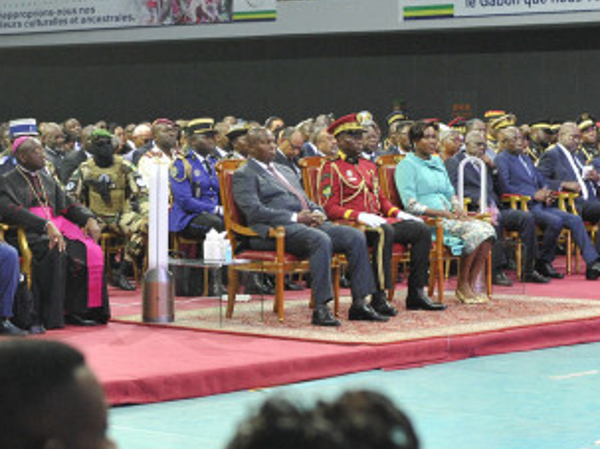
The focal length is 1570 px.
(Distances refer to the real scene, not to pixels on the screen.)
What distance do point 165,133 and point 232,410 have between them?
19.4ft

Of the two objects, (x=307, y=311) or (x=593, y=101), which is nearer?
(x=307, y=311)

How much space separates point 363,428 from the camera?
4.47 feet

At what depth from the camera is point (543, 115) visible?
24.6m

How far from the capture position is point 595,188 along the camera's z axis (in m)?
14.4

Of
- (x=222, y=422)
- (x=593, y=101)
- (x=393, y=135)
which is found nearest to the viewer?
(x=222, y=422)

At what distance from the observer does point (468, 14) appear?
22158mm

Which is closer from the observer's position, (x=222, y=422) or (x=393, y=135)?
(x=222, y=422)

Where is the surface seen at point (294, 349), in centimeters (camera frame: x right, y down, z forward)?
(-3, 70, 888)

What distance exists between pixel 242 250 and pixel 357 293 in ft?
2.84

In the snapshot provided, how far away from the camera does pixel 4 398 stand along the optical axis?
6.17 feet

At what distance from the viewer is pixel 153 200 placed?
999cm

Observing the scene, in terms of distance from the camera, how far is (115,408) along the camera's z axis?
7.59m

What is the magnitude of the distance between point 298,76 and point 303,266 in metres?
16.5

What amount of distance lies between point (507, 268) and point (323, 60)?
13467mm

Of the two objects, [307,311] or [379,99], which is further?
[379,99]

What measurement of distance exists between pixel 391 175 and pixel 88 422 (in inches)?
389

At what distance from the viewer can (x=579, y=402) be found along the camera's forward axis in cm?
783

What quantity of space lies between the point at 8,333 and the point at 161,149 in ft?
13.0

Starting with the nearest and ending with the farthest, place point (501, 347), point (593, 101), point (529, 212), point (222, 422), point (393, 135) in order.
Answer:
1. point (222, 422)
2. point (501, 347)
3. point (529, 212)
4. point (393, 135)
5. point (593, 101)

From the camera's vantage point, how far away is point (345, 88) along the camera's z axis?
26115 mm

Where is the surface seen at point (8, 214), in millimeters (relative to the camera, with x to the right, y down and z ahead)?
(-1846, -62, 9892)

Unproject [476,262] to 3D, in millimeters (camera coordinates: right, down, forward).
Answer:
(1284, 274, 11501)
